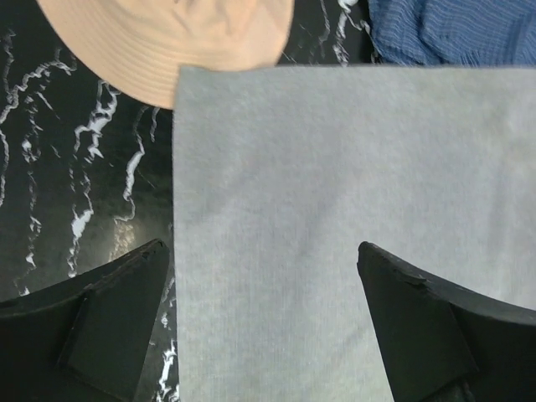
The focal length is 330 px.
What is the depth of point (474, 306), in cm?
7.8
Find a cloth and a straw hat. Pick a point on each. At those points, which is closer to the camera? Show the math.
Cloth: pixel (302, 163), depth ≈ 36.2 cm
Straw hat: pixel (135, 42), depth ≈ 28.8 cm
Depths: 28.8 < 36.2
Answer: straw hat
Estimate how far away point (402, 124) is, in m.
0.393
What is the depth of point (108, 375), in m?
0.092
